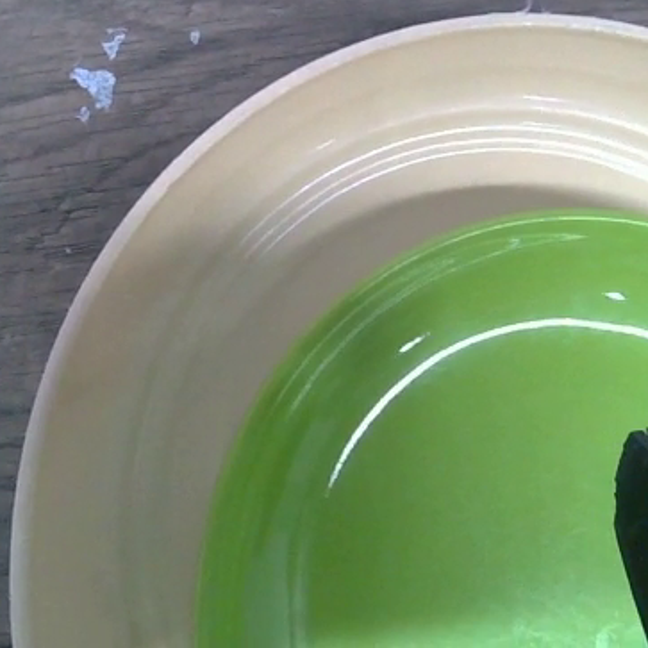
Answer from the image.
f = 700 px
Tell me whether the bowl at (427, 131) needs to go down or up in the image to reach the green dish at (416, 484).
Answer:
down
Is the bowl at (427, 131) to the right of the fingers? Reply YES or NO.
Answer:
YES
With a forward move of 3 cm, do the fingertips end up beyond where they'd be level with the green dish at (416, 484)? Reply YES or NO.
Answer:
NO
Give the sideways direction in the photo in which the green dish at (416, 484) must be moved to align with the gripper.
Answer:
left
